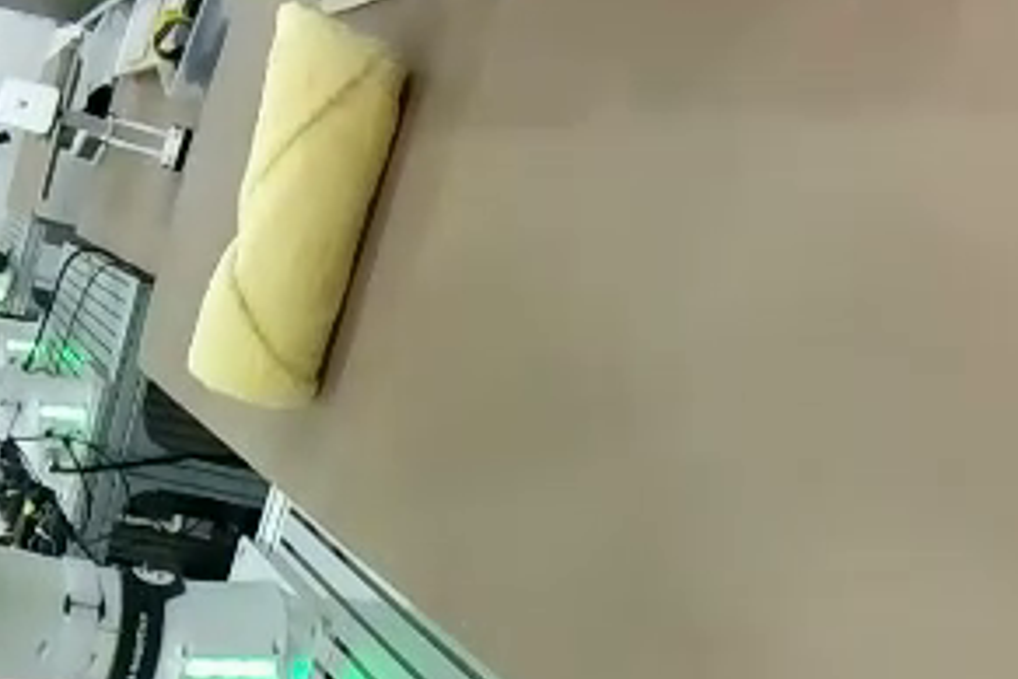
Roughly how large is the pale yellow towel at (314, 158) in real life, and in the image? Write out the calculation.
True size ≈ 22.0 cm
Edge pixels: (250, 404), (349, 25)
Size in pixels = sqrt((349 - 250)^2 + (404 - 25)^2) = 392 px
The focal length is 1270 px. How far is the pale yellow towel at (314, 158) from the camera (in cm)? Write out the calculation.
Distance = focal length * true size / size in pixels = 1270 * 22.0 / 392 = 71.3 cm
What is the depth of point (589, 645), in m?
0.453
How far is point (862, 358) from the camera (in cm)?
36.1
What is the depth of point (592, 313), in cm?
49.5
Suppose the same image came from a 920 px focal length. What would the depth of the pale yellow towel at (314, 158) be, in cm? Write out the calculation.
Distance = focal length * true size / size in pixels = 920 * 22.0 / 392 = 51.6 cm
